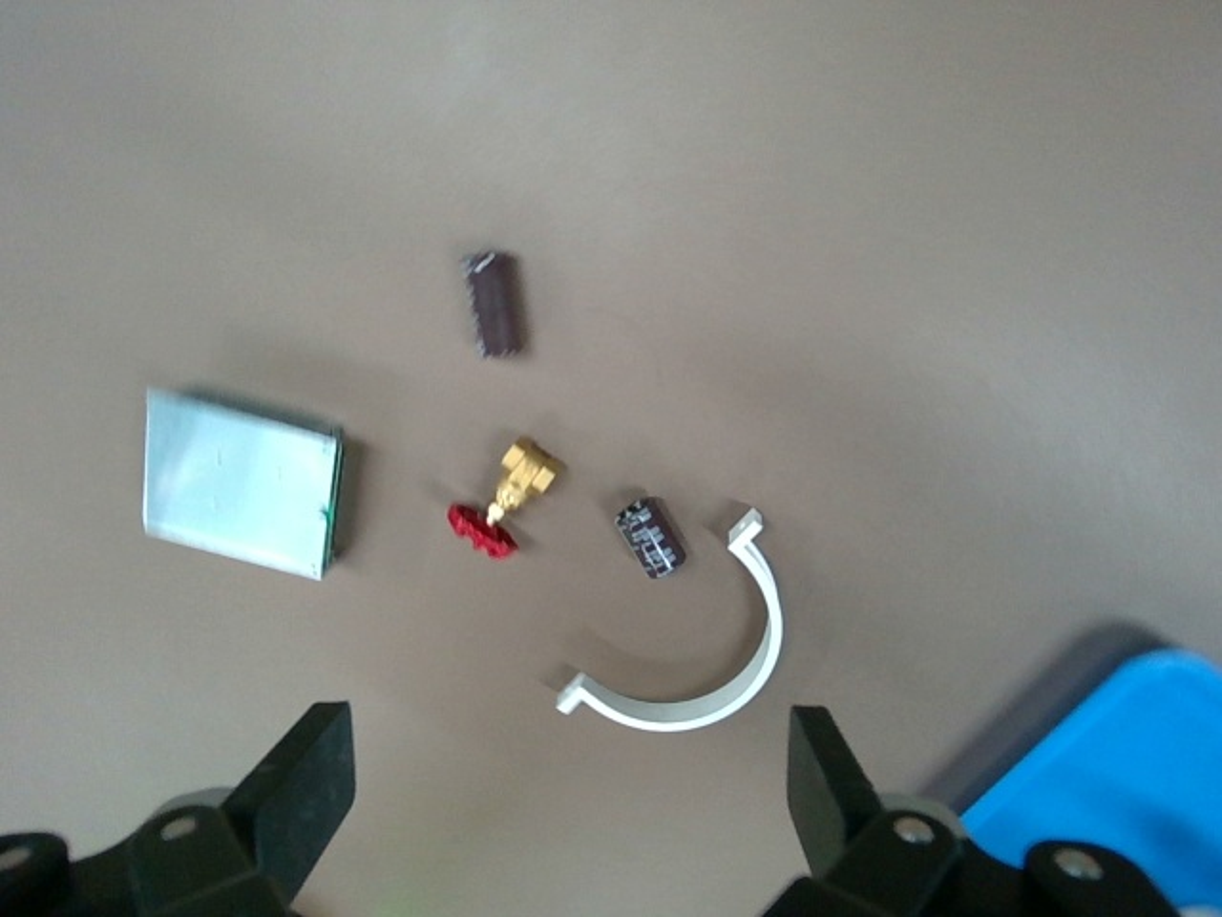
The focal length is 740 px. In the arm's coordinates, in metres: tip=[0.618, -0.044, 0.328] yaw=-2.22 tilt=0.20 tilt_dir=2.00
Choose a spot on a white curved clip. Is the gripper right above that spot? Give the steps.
White curved clip: pixel (701, 711)
Going straight down, the gripper lands at: (648, 430)
Gap right in the image ≈ 0.037 m
Gap up in the image ≈ -0.199 m
Image right, in the arm's axes = (cos(yaw), sin(yaw)) = (cos(-2.22), sin(-2.22)) = (-0.605, -0.797)
Image up, in the arm's axes = (-sin(yaw), cos(yaw)) = (0.797, -0.605)
Move = gap right × image right + gap up × image up = 0.037 × (-0.605, -0.797) + (-0.199) × (0.797, -0.605) = (-0.181, 0.091) m
New position = tip + move = (0.618, -0.044) + (-0.181, 0.091) = (0.437, 0.047) m
Distance to move = √((-0.181)² + 0.091²) = 0.203 m
Lined up (within 0.02 m)? 0.203 ≥ 0.02, so no
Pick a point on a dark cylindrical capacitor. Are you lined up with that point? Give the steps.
Dark cylindrical capacitor: pixel (646, 530)
Going straight down, the gripper lands at: (648, 430)
Gap right in the image ≈ 0.000 m
Gap up in the image ≈ -0.060 m
Image right, in the arm's axes = (cos(yaw), sin(yaw)) = (cos(-2.22), sin(-2.22)) = (-0.605, -0.797)
Image up, in the arm's axes = (-sin(yaw), cos(yaw)) = (0.797, -0.605)
Move = gap right × image right + gap up × image up = 0.000 × (-0.605, -0.797) + (-0.060) × (0.797, -0.605) = (-0.048, 0.036) m
New position = tip + move = (0.618, -0.044) + (-0.048, 0.036) = (0.570, -0.008) m
Distance to move = √((-0.048)² + 0.036²) = 0.060 m
Lined up (within 0.02 m)? 0.060 ≥ 0.02, so no
